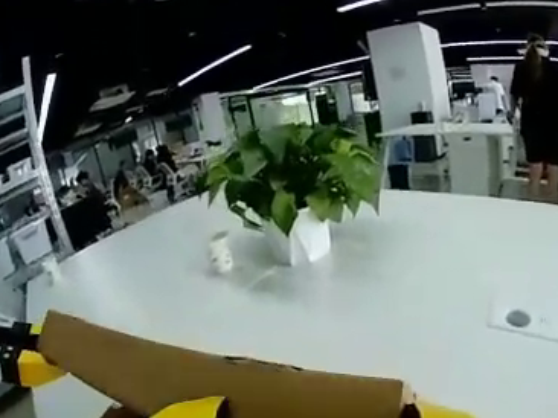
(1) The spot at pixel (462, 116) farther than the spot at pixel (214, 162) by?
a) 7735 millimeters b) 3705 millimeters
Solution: b
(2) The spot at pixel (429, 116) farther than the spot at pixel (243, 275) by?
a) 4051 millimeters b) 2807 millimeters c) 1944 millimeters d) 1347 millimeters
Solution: a
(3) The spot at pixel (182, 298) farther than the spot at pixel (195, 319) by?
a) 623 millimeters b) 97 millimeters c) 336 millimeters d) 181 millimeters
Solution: b
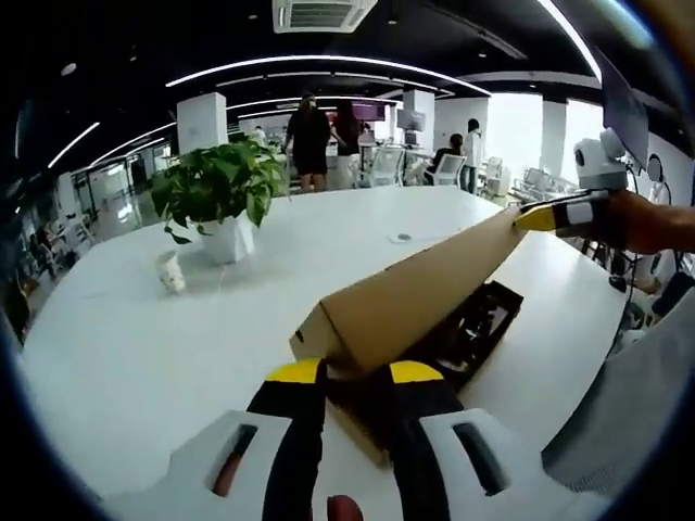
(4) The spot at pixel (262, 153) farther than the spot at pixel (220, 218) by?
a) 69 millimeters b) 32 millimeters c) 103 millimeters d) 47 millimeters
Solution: a
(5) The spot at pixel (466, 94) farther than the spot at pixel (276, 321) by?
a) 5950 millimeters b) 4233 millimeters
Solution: b
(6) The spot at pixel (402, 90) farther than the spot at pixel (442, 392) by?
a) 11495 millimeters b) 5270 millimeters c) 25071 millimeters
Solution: b
